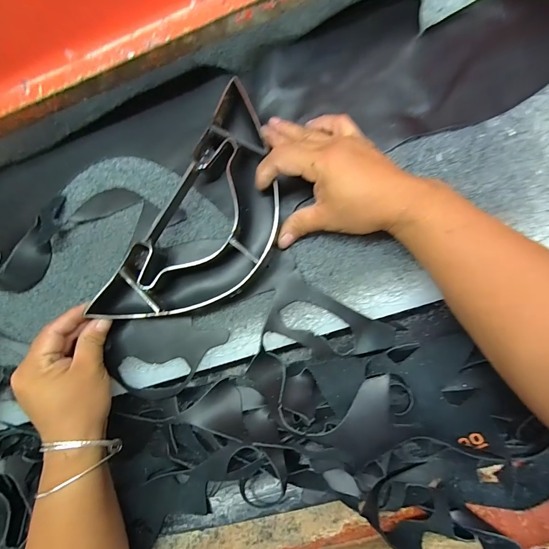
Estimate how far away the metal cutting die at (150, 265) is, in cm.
30.6
